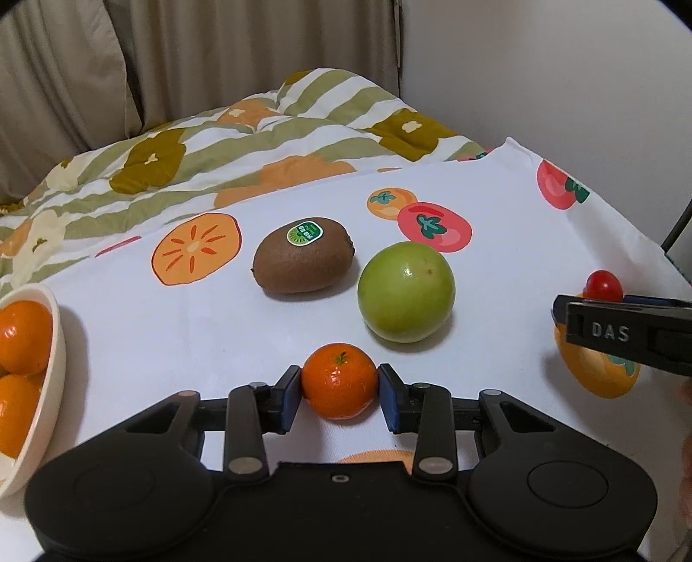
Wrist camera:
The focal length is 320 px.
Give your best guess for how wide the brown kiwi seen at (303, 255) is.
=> 4.5 centimetres or so.
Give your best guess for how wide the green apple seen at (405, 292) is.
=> 5.3 centimetres or so.
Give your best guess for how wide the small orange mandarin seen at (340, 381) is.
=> 3.4 centimetres or so.
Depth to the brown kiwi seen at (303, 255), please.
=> The brown kiwi seen at (303, 255) sits about 18.7 centimetres away.
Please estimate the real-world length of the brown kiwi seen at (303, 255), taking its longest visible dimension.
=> 6.5 centimetres or so.
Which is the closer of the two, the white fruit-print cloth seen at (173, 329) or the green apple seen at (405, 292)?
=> Pretty sure it's the green apple.
